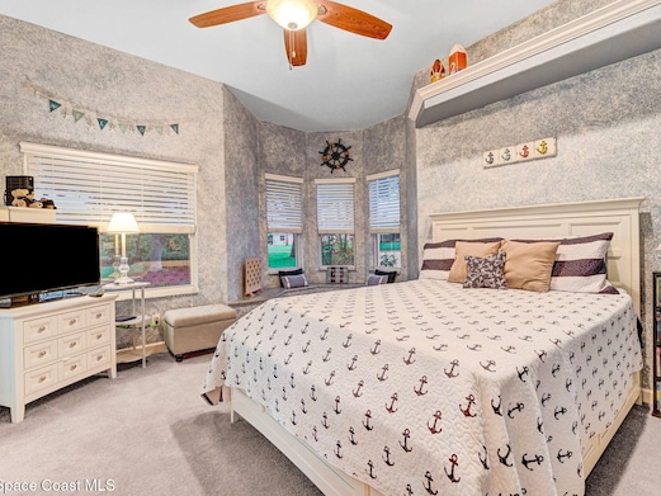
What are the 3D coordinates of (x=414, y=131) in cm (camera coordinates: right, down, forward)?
(98, -136, 380)

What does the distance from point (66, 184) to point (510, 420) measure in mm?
3763

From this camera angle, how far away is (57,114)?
9.96ft

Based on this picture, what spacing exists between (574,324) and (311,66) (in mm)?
3211

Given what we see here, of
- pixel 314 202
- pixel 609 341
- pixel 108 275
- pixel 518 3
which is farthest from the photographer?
pixel 314 202

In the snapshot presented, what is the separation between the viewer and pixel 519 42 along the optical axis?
2.71m

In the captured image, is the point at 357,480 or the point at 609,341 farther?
the point at 609,341

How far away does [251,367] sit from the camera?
1.88 m

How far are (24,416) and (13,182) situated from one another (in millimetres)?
1641

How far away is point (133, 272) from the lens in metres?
3.66

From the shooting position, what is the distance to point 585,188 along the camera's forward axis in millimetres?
2451

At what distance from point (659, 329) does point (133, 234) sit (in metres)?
4.38

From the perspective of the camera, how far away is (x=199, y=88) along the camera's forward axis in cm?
373

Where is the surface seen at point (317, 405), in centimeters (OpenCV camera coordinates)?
(-5, 65, 140)

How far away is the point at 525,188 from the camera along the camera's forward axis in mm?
2807

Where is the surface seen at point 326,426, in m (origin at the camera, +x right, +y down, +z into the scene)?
(-0.01, 0.71, 1.35)

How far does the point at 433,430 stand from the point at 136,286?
9.52ft

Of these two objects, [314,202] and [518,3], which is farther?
[314,202]

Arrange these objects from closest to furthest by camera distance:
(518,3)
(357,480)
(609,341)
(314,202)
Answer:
(357,480) < (609,341) < (518,3) < (314,202)

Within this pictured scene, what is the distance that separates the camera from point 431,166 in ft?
11.7

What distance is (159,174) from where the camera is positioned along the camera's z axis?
11.8ft

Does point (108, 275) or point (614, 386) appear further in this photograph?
point (108, 275)

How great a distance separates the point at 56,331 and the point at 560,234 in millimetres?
3811
